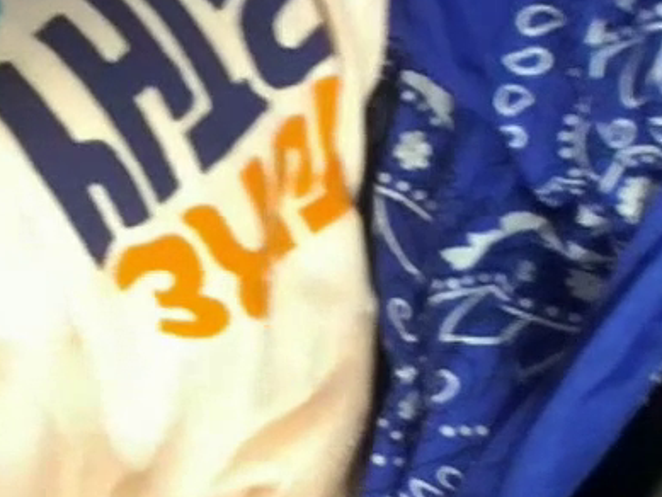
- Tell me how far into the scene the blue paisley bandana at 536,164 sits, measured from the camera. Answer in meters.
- Maybe 0.285 meters.
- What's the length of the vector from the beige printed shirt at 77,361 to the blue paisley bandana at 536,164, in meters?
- Somewhere around 0.120 meters.
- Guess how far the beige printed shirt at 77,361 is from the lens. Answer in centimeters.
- Around 30.6 centimeters.
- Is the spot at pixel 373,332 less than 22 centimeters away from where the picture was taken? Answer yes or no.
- No.
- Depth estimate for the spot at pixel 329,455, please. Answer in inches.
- Close to 13.5 inches.
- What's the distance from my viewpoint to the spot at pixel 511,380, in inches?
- The camera is 12.0 inches from the spot at pixel 511,380.
